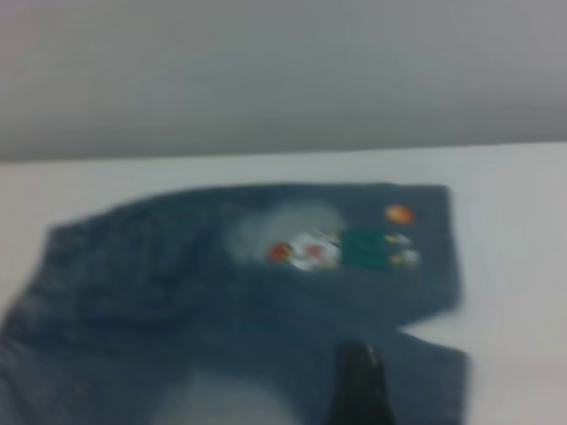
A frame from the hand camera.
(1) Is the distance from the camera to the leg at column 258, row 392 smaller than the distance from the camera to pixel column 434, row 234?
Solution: Yep
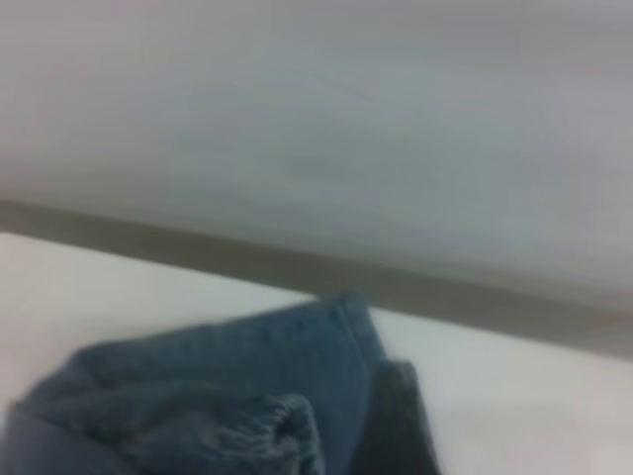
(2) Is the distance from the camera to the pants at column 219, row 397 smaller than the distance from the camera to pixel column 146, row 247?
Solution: Yep
